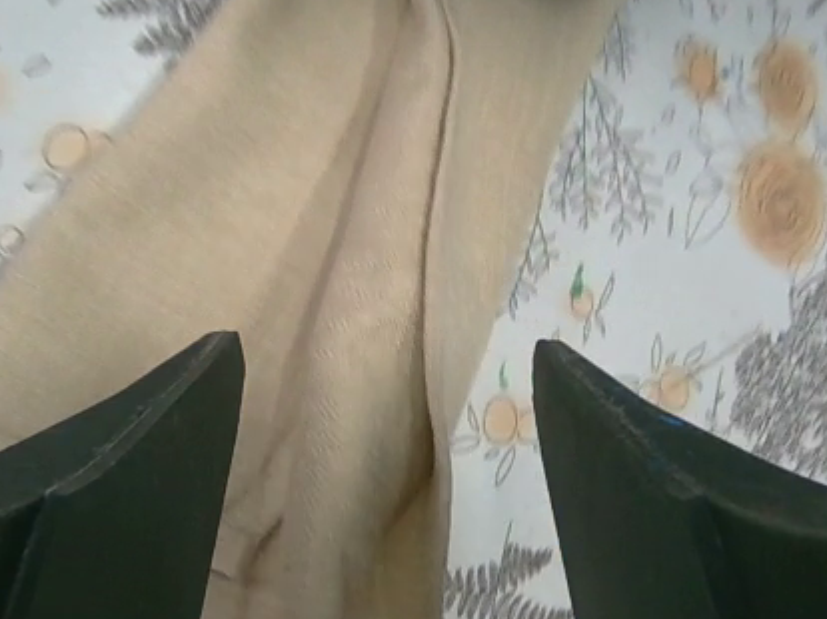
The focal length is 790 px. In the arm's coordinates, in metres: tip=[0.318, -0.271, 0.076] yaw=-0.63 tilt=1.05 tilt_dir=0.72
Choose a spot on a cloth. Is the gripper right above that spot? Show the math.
Cloth: at (320, 192)
Where the gripper would land: (348, 356)
Error right in the picture ~ 0.002 m
Error up in the picture ~ 0.043 m
Picture right, in the arm's axes = (cos(yaw), sin(yaw)) = (cos(-0.63), sin(-0.63)) = (0.808, -0.589)
Picture up, in the arm's axes = (-sin(yaw), cos(yaw)) = (0.589, 0.808)
Move = error right * picture right + error up * picture up = 0.002 * (0.808, -0.589) + 0.043 * (0.589, 0.808) = (0.027, 0.034) m
New position = tip + move = (0.318, -0.271) + (0.027, 0.034) = (0.345, -0.237) m
Length of the move = sqrt(0.027**2 + 0.034**2) = 0.043 m
Lined up (within 0.02 m)? 0.043 >= 0.02, so no
